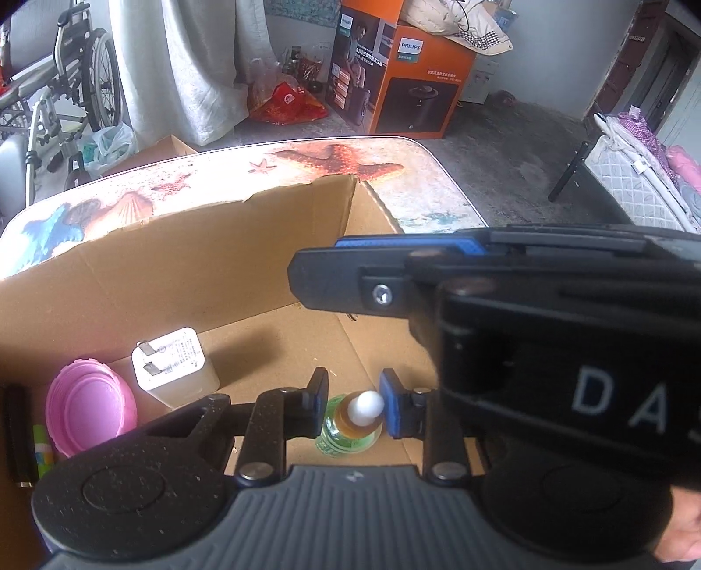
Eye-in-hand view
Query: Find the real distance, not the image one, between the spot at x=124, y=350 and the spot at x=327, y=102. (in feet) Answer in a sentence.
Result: A string stretched from the spot at x=124, y=350 to the spot at x=327, y=102 would measure 5.2 ft.
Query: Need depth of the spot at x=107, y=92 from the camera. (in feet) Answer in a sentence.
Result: The camera is separated from the spot at x=107, y=92 by 2.7 ft.
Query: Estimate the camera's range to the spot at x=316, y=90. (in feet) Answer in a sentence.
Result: From the lens, the spot at x=316, y=90 is about 4.8 ft away.
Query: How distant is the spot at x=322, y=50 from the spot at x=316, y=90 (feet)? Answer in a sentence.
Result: From the spot at x=316, y=90 to the spot at x=322, y=50 it is 1.0 ft.
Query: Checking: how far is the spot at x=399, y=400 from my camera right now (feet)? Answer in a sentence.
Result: The scene depth at the spot at x=399, y=400 is 0.4 ft.
